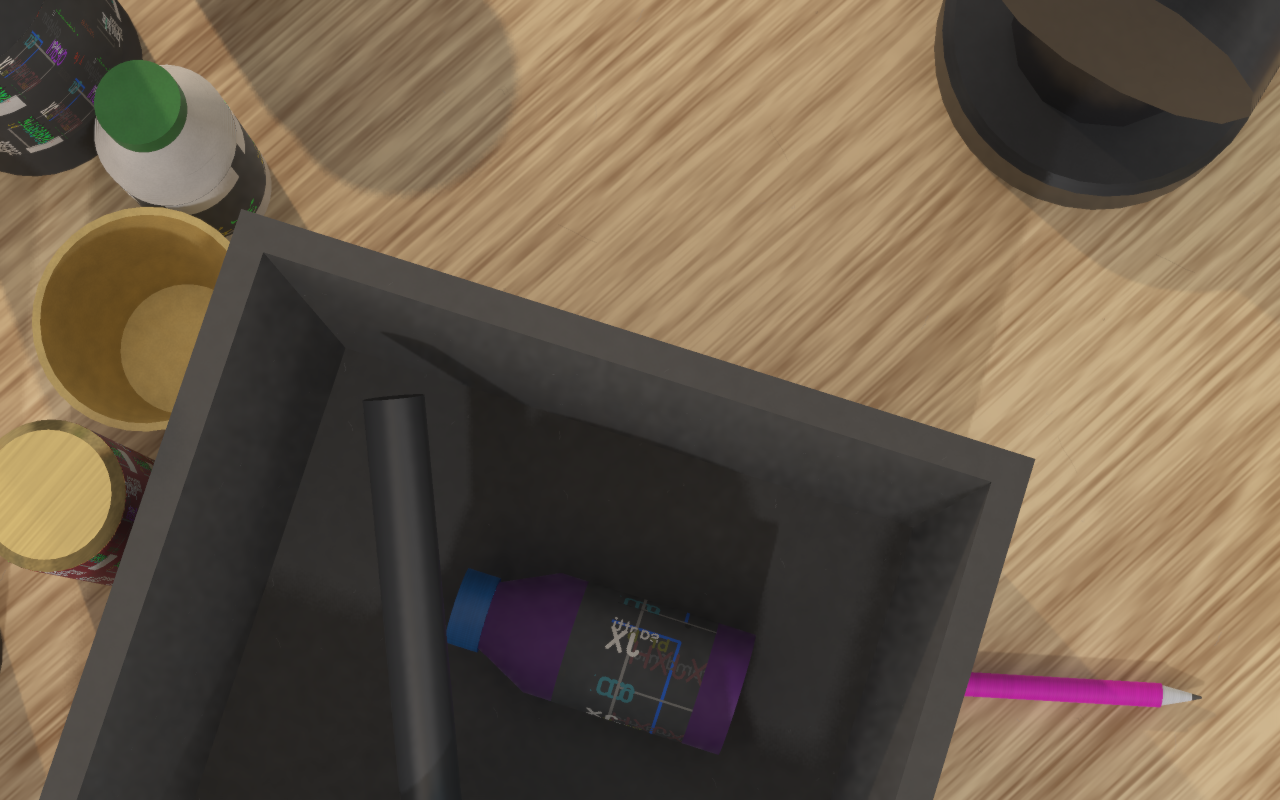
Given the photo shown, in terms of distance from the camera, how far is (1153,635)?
38.21 inches

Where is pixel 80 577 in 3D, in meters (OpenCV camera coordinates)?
(-0.203, 0.064, 0.886)

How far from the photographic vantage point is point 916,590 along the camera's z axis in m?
0.881

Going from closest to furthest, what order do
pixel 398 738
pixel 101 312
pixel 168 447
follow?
pixel 168 447 → pixel 398 738 → pixel 101 312

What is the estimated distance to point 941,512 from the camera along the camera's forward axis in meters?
0.880

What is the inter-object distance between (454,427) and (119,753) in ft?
0.771

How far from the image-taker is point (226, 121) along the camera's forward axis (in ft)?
2.917

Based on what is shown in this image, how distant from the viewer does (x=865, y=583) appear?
970 mm

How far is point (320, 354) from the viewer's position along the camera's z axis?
92.7 centimetres

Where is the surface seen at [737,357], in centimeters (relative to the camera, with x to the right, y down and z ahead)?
(3.9, -1.7, 98.3)

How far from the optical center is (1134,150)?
3.142 feet

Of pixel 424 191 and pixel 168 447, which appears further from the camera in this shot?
pixel 424 191

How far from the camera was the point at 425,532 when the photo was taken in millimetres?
858

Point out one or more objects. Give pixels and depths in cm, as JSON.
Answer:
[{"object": "cup", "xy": [126, 313], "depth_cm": 97.6}]

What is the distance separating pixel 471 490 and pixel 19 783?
0.212m

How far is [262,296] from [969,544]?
0.783 feet

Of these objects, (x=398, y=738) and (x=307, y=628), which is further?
(x=307, y=628)

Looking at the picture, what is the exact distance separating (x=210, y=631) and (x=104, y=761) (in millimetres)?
117
